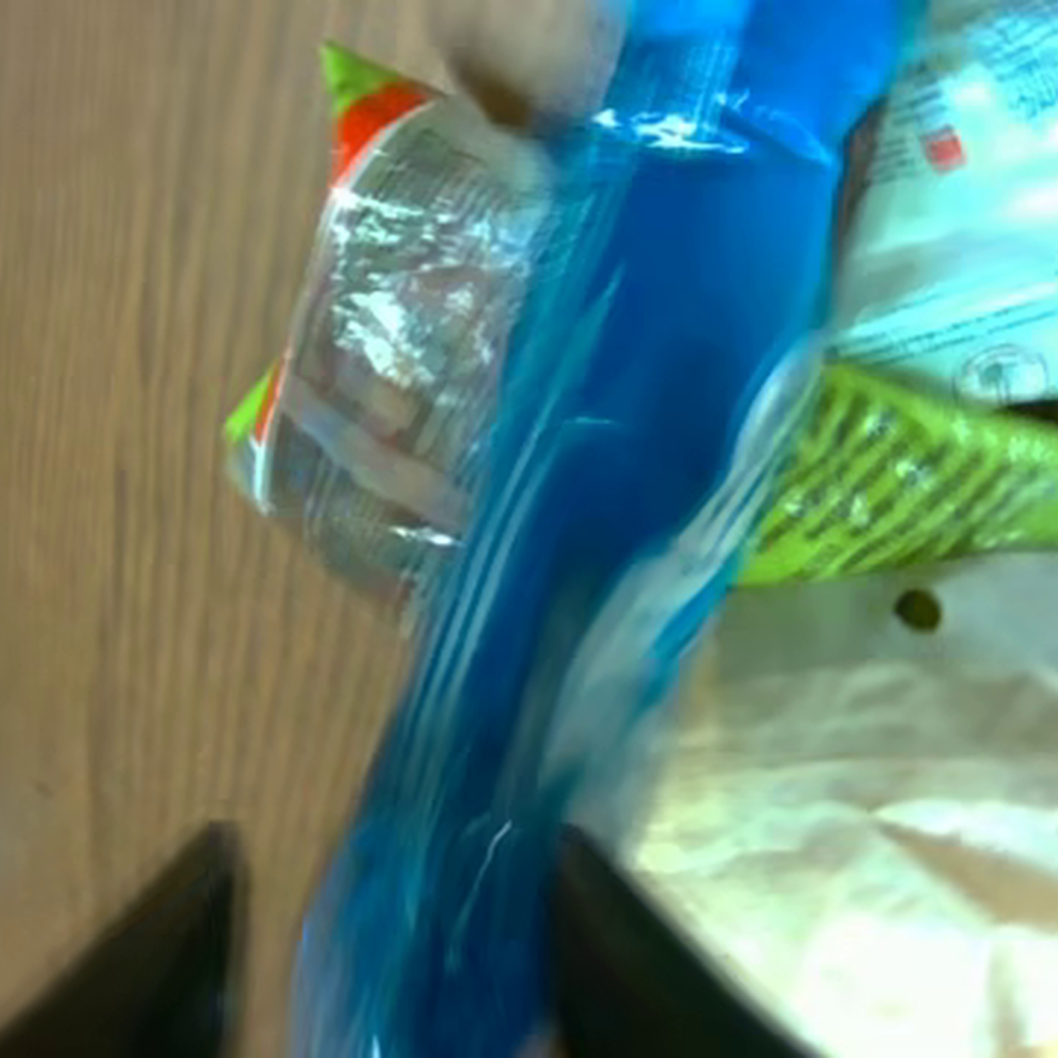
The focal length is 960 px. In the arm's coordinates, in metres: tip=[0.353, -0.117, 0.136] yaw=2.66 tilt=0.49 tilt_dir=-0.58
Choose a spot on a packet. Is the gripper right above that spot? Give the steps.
Packet: at (988, 839)
Going straight down, the gripper lands at: (694, 467)
Gap right in the image: about 0.068 m
Gap up in the image: about -0.053 m
Image right, in the arm's axes = (cos(yaw), sin(yaw)) = (cos(2.66), sin(2.66)) = (-0.886, 0.463)
Image up, in the arm's axes = (-sin(yaw), cos(yaw)) = (-0.463, -0.886)
Move = gap right * image right + gap up * image up = 0.068 * (-0.886, 0.463) + (-0.053) * (-0.463, -0.886) = (-0.036, 0.078) m
Goal = tip + move = (0.353, -0.117) + (-0.036, 0.078) = (0.317, -0.039) m
Length of the move = sqrt((-0.036)^2 + 0.078^2) = 0.086 m
Lined up (within 0.02 m)? 0.086 >= 0.02, so no
